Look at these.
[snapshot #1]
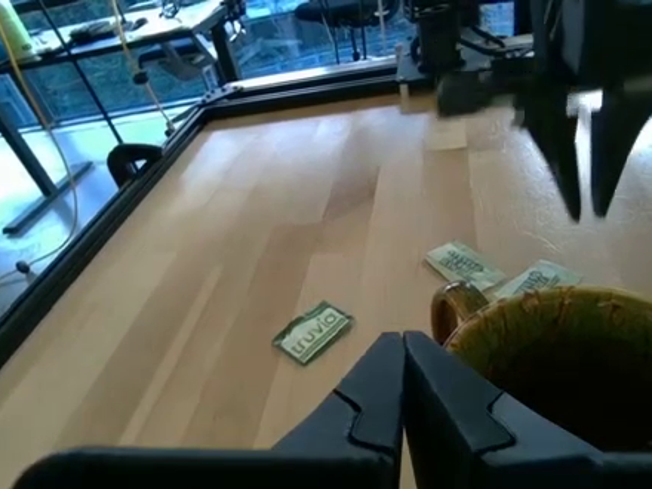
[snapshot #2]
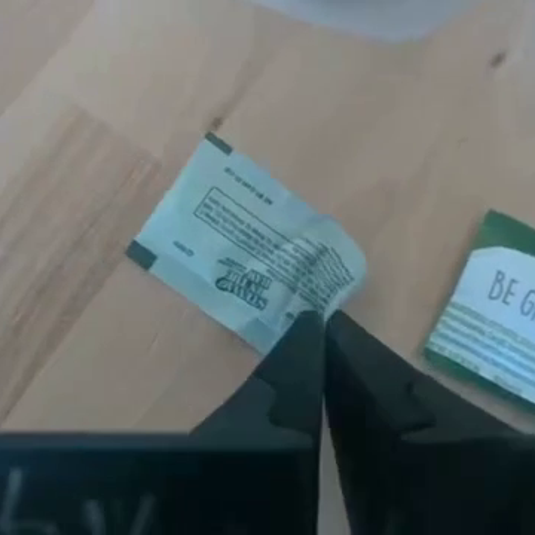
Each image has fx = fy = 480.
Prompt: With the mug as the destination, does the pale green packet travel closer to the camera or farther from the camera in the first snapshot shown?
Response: closer

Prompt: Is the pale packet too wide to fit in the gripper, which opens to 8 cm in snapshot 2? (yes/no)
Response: no

